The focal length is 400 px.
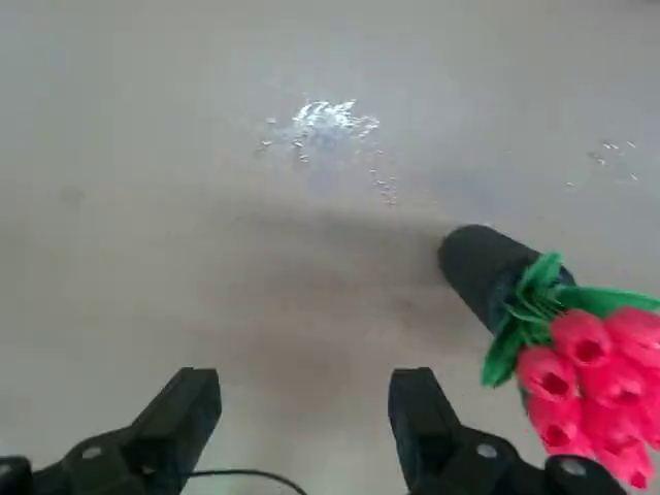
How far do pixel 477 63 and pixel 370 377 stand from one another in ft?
1.53

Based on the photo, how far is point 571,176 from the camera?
1.765ft

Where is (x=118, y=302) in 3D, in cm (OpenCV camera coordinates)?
(-31.7, 7.5, 58.5)

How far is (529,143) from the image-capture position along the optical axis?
52.8cm

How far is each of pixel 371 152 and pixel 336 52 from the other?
0.434ft

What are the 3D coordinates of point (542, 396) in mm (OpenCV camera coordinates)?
(143, 99, 270)

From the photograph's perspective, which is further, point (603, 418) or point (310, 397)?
point (310, 397)

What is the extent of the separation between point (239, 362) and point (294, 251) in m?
0.20

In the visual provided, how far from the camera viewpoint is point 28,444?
2.116ft

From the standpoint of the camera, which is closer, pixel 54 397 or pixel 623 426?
pixel 623 426

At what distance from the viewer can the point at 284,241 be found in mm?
562

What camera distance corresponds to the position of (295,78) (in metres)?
0.51

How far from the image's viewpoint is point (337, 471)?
65.5cm

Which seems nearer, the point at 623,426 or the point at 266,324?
the point at 623,426

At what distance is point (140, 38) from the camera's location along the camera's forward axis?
0.50 meters

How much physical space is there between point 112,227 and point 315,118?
1.054ft

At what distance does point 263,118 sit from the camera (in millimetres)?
522

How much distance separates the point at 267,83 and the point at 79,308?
427mm

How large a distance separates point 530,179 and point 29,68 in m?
0.67

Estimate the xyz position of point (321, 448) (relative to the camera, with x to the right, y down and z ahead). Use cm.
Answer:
(-1.9, 31.9, 64.4)

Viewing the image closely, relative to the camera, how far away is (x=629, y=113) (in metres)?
0.52
